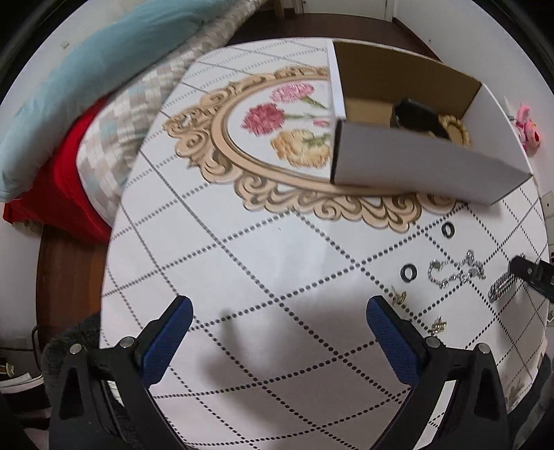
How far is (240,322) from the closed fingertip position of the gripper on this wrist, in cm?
4.4

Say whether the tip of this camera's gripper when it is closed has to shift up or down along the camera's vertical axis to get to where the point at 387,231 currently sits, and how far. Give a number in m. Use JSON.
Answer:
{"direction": "up", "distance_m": 0.037}

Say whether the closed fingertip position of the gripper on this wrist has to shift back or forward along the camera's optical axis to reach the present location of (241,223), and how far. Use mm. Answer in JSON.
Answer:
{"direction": "forward", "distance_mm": 37}

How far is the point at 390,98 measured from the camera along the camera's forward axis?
0.568ft

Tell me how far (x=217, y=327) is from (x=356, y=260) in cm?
11.6

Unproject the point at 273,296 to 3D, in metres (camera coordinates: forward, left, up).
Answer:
(0.149, 0.004, -0.044)

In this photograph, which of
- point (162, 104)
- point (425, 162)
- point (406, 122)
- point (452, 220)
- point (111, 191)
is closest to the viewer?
point (425, 162)

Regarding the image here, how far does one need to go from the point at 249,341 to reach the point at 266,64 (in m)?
0.33

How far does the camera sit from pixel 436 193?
0.14 metres

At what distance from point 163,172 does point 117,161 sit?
0.12 meters

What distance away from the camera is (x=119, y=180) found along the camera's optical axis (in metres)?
0.23

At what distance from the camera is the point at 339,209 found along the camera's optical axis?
158mm

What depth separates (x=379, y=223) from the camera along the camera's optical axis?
0.15 m

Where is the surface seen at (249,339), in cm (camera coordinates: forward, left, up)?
(14.3, 2.1, -7.7)

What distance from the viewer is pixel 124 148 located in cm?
23.8

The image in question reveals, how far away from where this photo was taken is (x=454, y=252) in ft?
0.44

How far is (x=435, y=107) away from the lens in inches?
6.28

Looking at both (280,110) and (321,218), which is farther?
(280,110)

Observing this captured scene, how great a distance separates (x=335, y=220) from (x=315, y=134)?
0.09m

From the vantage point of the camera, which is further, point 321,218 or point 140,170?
point 140,170

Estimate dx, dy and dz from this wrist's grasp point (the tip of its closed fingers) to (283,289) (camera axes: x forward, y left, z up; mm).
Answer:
(19, -4, -4)

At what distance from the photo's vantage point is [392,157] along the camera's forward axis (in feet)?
0.38

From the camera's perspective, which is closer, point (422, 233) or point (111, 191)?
point (422, 233)

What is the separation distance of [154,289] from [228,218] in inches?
3.72

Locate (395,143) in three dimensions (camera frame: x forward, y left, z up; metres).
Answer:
(0.103, -0.069, 0.054)

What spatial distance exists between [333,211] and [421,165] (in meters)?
0.08

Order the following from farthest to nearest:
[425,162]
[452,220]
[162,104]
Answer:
[162,104] → [452,220] → [425,162]
